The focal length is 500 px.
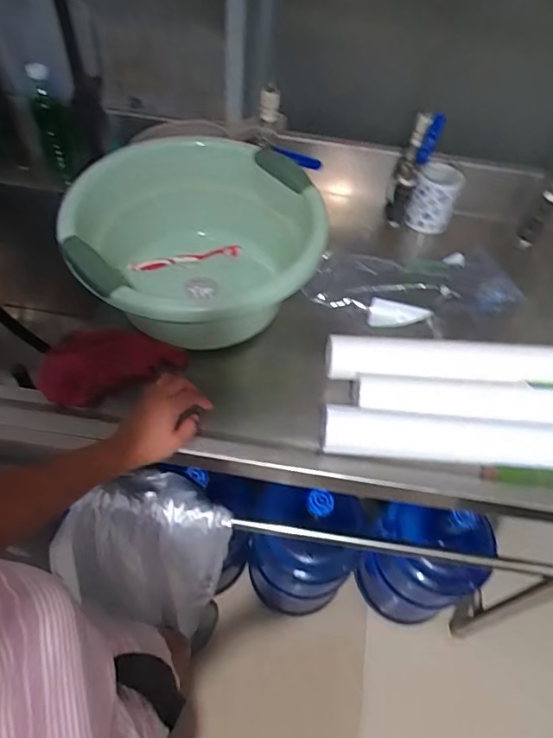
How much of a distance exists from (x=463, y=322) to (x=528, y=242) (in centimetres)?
26.1

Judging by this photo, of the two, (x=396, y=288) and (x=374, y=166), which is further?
(x=374, y=166)

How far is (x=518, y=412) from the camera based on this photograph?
2.251 feet

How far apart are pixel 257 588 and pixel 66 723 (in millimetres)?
1133

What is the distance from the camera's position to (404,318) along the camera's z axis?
0.81 m

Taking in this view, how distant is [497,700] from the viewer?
1.29 meters

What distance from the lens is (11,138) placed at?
1.01 metres

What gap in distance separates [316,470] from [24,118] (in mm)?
893

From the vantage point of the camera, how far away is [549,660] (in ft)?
4.29

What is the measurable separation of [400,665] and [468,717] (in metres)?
0.19

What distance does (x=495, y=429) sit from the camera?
2.110 ft

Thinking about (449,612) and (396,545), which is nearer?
(396,545)

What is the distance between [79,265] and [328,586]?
0.86 meters

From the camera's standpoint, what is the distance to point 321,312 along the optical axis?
809mm

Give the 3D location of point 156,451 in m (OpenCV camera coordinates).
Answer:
(-0.148, 0.102, 0.620)

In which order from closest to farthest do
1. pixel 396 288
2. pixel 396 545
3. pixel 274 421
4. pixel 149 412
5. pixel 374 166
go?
pixel 149 412 < pixel 274 421 < pixel 396 288 < pixel 396 545 < pixel 374 166

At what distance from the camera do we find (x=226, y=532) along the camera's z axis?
2.949 feet

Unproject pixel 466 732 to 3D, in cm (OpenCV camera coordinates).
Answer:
(47.8, 91.5, 126.7)

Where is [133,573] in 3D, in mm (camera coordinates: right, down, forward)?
(-302, 432, 1063)

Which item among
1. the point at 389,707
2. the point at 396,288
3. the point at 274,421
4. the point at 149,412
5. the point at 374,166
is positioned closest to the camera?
the point at 149,412

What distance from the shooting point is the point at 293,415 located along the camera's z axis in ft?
2.31

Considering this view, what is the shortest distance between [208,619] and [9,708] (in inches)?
46.06
